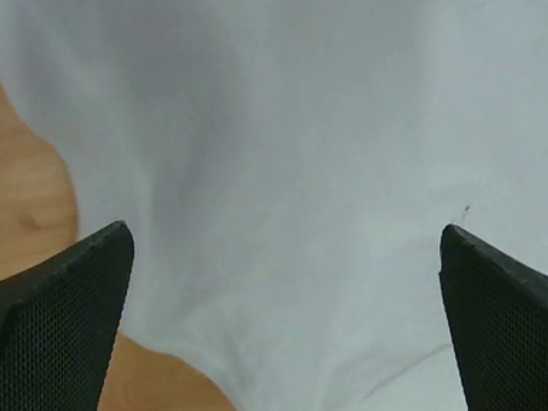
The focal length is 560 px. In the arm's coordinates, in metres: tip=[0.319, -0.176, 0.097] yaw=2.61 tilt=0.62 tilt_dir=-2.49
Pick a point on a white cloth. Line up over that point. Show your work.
White cloth: at (298, 47)
Spot straight below the gripper: (233, 162)
Gap right in the image ≈ 0.026 m
Gap up in the image ≈ 0.045 m
Image right, in the arm's axes = (cos(yaw), sin(yaw)) = (cos(2.61), sin(2.61)) = (-0.862, 0.507)
Image up, in the arm's axes = (-sin(yaw), cos(yaw)) = (-0.507, -0.862)
Move = gap right * image right + gap up * image up = 0.026 * (-0.862, 0.507) + 0.045 * (-0.507, -0.862) = (-0.045, -0.026) m
Goal = tip + move = (0.319, -0.176) + (-0.045, -0.026) = (0.274, -0.202) m
Distance to move = sqrt((-0.045)^2 + (-0.026)^2) = 0.052 m
Lined up before the move (within 0.02 m)? 0.052 >= 0.02, so no
